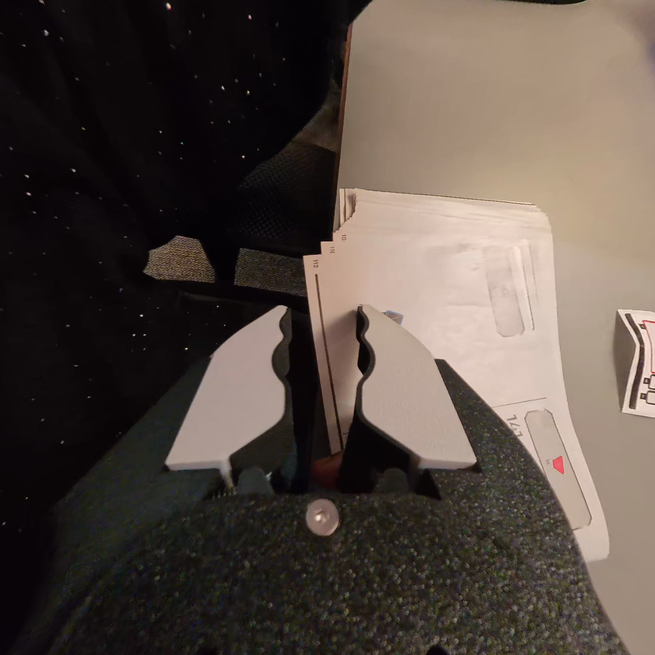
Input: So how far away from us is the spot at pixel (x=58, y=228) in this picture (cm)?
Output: 11.5 centimetres
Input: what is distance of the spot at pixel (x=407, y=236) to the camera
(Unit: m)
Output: 0.160 metres
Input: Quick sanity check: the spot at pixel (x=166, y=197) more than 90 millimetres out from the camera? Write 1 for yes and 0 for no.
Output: 1
